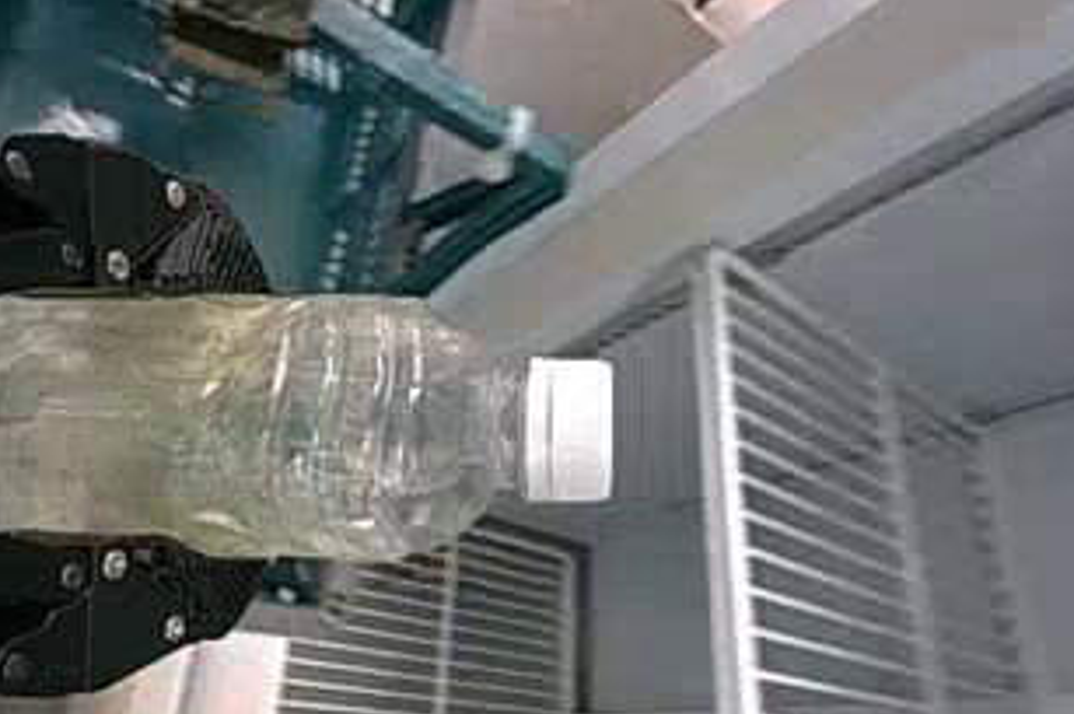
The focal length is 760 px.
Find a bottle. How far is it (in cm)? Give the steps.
Position in the image: (257, 425)
Opposite edges: (244, 299), (244, 558)
Apparent span = 558 - 299 = 259 px
Real span ≈ 5.1 cm
Distance = focal length * real span / apparent span = 760 * 5.1 / 259 = 15.0 cm
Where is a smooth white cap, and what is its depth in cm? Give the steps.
Position in the image: (568, 386)
Opposite edges: (566, 362), (566, 498)
Apparent span = 498 - 362 = 136 px
Real span ≈ 2.7 cm
Distance = focal length * real span / apparent span = 760 * 2.7 / 136 = 15.1 cm
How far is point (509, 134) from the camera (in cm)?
20.8
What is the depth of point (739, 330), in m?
0.388
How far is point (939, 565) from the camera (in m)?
0.559
